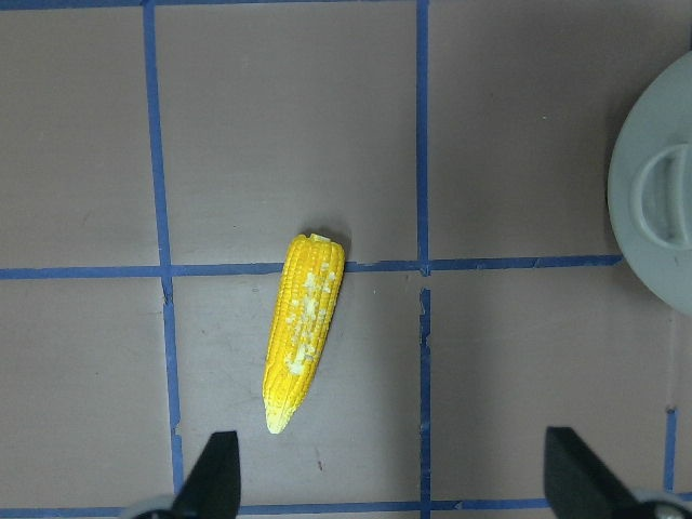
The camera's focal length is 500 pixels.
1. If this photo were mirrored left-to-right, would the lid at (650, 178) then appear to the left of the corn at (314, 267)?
yes
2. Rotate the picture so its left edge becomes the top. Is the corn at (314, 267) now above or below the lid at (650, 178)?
above
